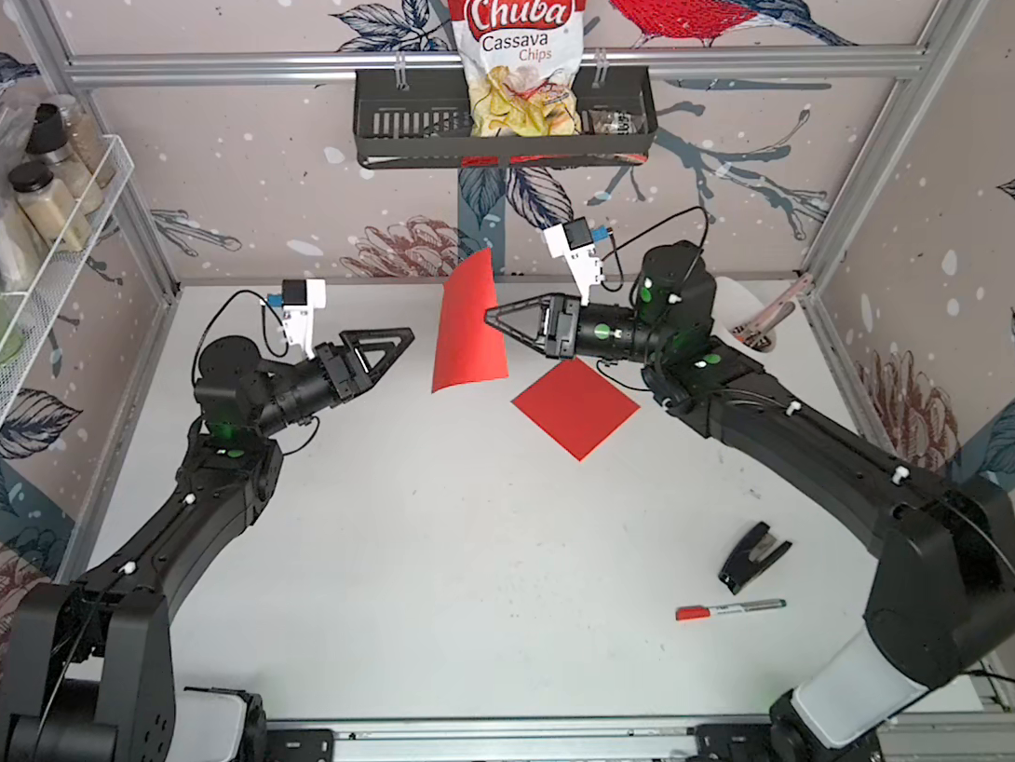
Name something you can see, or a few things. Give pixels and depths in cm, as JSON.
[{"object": "Chuba cassava chips bag", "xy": [518, 8], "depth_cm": 80.9}, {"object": "black wire basket", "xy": [404, 118], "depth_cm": 95.6}]
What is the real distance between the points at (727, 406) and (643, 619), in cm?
39.6
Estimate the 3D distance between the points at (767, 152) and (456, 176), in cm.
51.8
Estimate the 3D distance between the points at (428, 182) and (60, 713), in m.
0.897
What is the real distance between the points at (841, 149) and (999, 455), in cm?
52.1
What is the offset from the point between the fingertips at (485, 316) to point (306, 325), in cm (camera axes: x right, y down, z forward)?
-19.2, 1.0, -1.0
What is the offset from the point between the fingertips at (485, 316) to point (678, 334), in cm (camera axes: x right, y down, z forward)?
17.7, 2.0, -10.0
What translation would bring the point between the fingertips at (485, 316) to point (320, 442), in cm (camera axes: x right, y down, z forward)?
-17.8, 13.7, -0.6
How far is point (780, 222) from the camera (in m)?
1.227
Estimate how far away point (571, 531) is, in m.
0.928
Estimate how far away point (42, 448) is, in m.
0.930
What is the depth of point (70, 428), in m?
0.992
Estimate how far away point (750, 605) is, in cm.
85.4
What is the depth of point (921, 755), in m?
0.764
